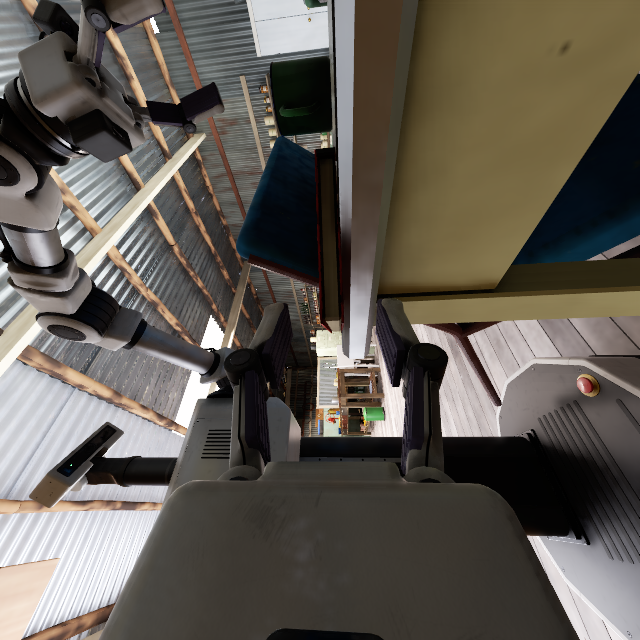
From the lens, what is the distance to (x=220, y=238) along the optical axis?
558.2 centimetres

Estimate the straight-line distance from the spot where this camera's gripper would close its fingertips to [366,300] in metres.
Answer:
0.064

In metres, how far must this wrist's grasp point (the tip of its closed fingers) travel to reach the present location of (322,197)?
0.084

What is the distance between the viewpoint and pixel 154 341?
0.544 m

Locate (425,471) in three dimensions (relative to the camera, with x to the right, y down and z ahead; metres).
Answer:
(0.027, 0.039, 0.062)

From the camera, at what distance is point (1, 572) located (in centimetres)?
84.5

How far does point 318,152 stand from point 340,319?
0.105 meters

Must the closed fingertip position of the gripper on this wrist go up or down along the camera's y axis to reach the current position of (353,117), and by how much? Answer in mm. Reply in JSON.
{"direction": "up", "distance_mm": 90}

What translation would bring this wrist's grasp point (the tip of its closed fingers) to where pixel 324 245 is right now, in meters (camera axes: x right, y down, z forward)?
(-0.005, -0.052, 0.013)

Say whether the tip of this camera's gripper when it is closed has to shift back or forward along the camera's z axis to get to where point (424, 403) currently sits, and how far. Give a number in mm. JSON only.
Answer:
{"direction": "back", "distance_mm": 56}

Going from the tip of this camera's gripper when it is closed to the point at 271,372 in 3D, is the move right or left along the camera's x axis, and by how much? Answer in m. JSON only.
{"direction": "left", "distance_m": 0.030}

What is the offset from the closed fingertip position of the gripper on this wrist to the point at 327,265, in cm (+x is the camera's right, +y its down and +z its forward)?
(-0.3, -3.9, 1.2)

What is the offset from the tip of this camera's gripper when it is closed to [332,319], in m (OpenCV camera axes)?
(0.000, -0.006, 0.010)

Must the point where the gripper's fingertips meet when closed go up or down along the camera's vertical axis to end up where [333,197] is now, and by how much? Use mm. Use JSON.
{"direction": "up", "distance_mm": 82}

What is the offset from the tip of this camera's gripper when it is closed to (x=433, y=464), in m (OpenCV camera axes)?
(0.026, 0.036, -0.065)

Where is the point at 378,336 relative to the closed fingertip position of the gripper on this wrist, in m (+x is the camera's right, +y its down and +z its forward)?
(0.026, 0.003, 0.004)

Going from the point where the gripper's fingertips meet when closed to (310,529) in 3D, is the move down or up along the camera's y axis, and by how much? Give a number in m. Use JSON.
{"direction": "down", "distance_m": 0.032}

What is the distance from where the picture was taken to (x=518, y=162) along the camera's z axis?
0.140 metres
